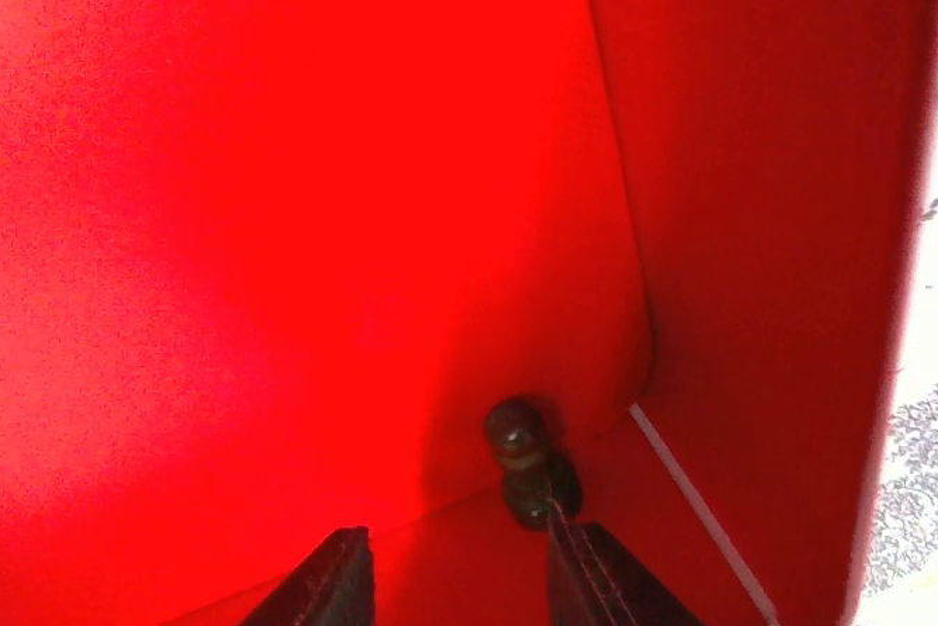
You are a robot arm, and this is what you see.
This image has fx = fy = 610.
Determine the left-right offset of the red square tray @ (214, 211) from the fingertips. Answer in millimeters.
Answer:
Left 38 mm.
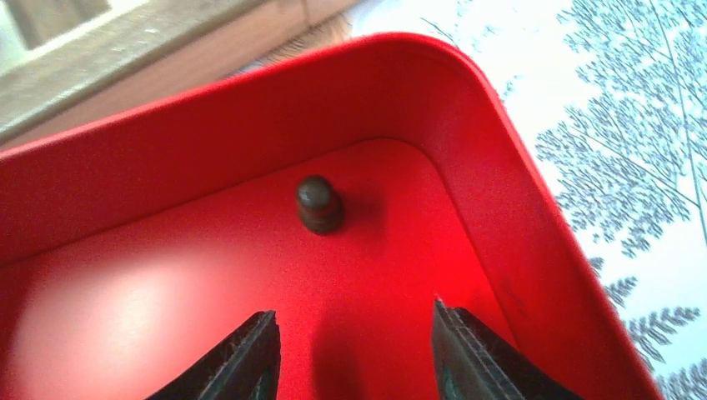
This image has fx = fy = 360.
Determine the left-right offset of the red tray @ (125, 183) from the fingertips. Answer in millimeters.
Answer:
Left 65 mm.
